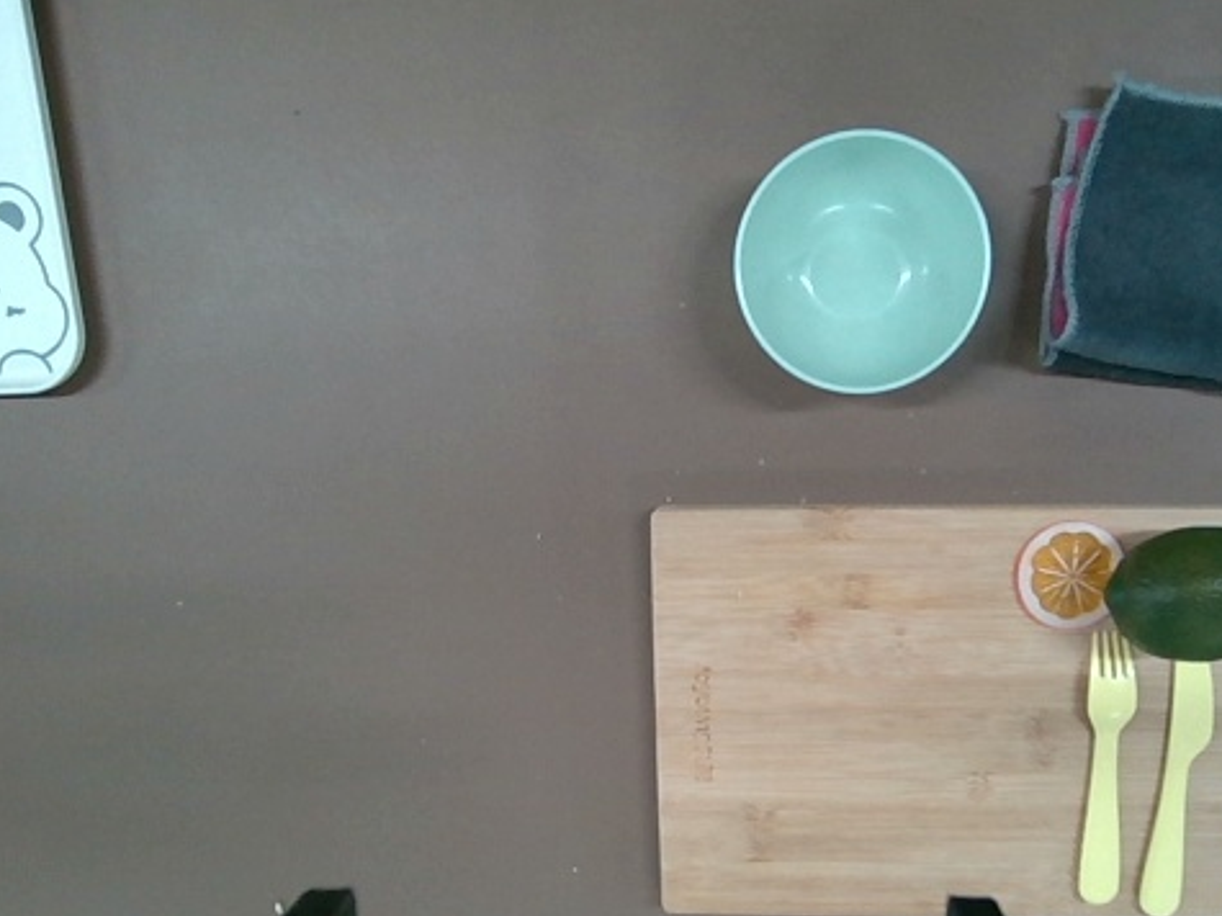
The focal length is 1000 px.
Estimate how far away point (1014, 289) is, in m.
0.517
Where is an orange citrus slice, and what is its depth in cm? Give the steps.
Position in the image: (1066, 564)
Edge pixels: (1051, 626), (1078, 524)
Apparent size = √((1078 − 1051)² + (626 − 524)²) = 106 px
Actual size ≈ 5.6 cm
Distance = focal length × actual size ÷ apparent size = 1000 × 5.6 ÷ 106 = 52.8 cm
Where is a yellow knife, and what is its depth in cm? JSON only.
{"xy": [1192, 680], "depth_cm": 53.3}
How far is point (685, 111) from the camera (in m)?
0.511
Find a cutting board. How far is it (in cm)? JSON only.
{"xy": [878, 739], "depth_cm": 55.3}
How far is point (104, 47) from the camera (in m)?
0.522
